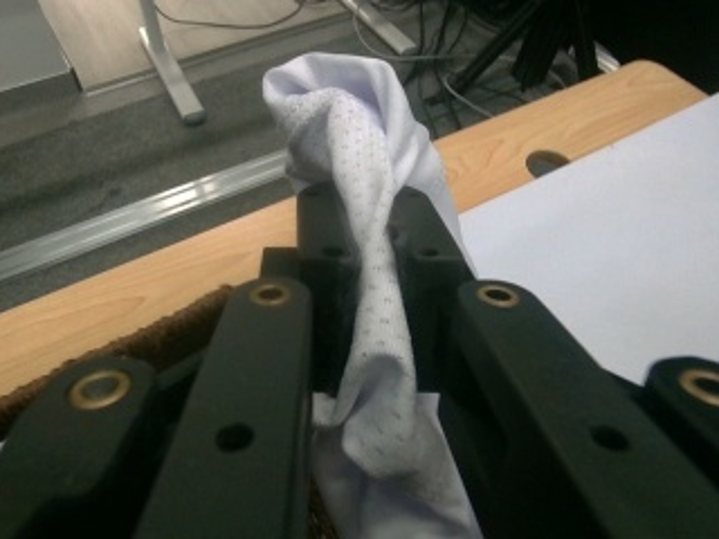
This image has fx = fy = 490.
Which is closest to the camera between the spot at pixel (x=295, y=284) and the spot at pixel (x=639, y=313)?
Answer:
spot at pixel (x=295, y=284)
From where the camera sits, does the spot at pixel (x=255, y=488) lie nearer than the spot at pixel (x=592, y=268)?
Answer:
yes
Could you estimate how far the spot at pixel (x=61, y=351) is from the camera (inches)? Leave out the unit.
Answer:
13.5
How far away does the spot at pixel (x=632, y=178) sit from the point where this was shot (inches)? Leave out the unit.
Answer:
18.5
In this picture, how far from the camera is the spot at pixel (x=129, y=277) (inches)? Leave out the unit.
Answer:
15.2
